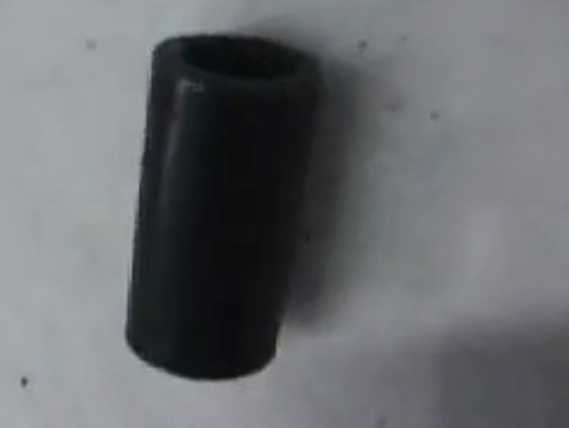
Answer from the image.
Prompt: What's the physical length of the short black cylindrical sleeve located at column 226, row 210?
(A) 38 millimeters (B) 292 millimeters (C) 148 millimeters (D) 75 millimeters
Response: (A)

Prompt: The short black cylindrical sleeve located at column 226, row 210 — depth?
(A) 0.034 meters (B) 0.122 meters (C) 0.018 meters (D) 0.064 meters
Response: (B)

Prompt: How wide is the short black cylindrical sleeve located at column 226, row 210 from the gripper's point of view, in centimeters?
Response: 1.8 centimeters.

